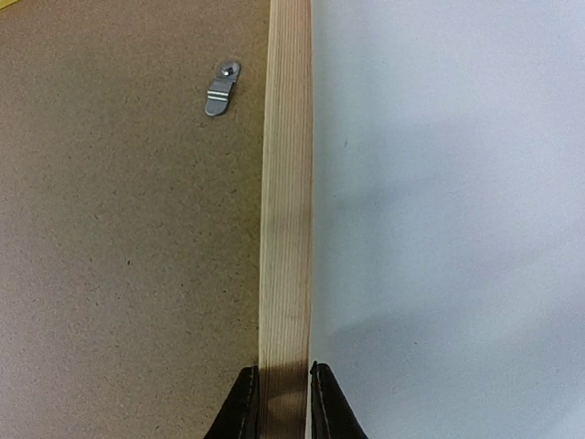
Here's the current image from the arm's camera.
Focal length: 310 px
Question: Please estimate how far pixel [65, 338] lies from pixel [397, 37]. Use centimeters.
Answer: 19.2 cm

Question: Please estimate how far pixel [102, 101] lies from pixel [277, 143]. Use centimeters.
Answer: 8.4 cm

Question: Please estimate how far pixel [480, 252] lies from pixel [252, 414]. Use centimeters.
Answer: 10.1 cm

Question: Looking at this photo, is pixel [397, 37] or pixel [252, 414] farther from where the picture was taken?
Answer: Pixel [397, 37]

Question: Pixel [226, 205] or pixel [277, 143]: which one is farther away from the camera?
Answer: Pixel [226, 205]

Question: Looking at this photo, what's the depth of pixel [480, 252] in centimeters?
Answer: 10.9 cm

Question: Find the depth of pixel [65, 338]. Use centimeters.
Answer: 10.3 cm

